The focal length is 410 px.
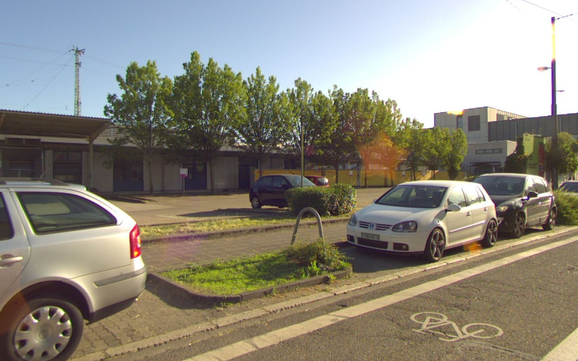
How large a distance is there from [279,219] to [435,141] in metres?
48.8

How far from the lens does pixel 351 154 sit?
1705 inches

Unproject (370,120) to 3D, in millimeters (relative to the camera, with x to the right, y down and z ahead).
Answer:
(7808, -5618, 40208)

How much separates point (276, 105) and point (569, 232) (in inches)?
896

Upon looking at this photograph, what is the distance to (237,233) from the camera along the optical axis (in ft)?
30.9

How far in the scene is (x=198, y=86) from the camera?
31.1 meters

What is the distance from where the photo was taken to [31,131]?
25826 millimetres

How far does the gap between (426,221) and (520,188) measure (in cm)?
535

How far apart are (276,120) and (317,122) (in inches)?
199

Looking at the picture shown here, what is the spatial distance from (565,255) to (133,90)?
23937 mm

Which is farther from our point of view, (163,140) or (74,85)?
(74,85)

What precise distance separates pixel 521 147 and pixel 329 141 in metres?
17.2

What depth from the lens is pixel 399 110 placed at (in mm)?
47735

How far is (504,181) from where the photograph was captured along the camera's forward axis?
14.0m

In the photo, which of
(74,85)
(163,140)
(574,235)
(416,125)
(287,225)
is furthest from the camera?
(74,85)

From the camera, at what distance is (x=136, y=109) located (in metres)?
27.4

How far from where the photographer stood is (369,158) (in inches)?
1756

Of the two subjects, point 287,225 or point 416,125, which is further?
point 416,125

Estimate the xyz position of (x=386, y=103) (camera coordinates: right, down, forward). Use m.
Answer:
(10.01, -7.63, 43.20)

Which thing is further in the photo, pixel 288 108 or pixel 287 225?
pixel 288 108

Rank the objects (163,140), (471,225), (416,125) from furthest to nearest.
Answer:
1. (416,125)
2. (163,140)
3. (471,225)

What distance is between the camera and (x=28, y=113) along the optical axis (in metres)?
22.2

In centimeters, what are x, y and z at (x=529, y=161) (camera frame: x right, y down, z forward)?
(1217, -94, 2208)
